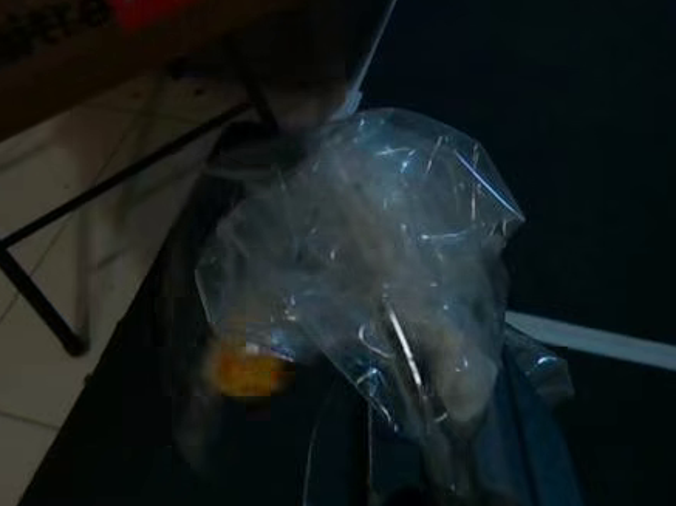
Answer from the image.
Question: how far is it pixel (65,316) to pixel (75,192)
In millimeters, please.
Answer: 244 mm

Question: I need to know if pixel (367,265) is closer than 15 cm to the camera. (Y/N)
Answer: Y

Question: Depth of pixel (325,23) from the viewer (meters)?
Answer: 1.003 m

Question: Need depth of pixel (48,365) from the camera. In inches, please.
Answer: 35.3 in

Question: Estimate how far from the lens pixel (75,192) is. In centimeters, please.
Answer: 107.6 cm

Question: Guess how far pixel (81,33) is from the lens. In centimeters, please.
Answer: 52.7 cm

